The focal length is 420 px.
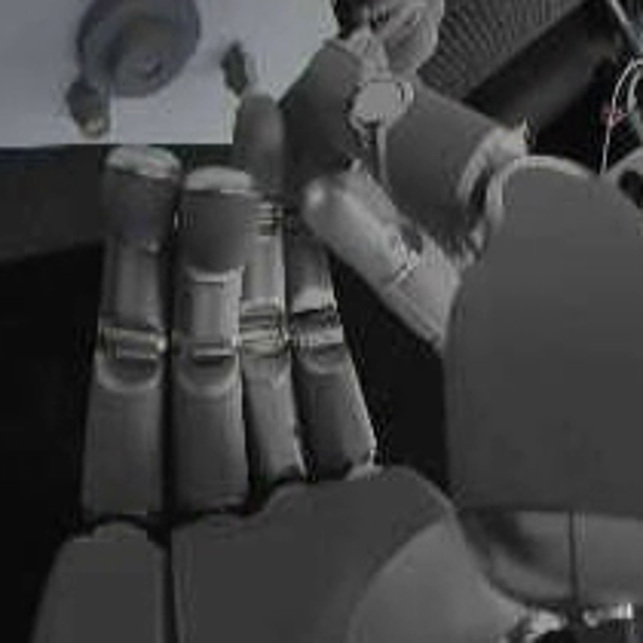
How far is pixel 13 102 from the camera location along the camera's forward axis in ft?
0.528

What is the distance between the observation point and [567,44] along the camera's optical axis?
99.4cm

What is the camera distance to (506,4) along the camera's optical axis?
0.361 m

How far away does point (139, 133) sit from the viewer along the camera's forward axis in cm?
24.4

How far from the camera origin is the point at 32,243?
0.281 metres

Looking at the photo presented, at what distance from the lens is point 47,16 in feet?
0.442

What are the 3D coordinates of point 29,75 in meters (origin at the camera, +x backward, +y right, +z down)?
(-0.154, -0.140, -0.084)

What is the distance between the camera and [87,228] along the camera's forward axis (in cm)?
31.7

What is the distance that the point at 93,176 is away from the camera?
0.863 ft

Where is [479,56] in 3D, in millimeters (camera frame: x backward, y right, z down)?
(-468, 205, -277)

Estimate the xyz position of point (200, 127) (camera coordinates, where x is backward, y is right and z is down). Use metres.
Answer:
(-0.281, -0.090, -0.110)

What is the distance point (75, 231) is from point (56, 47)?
18.2cm

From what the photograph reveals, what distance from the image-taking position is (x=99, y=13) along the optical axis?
0.146 metres
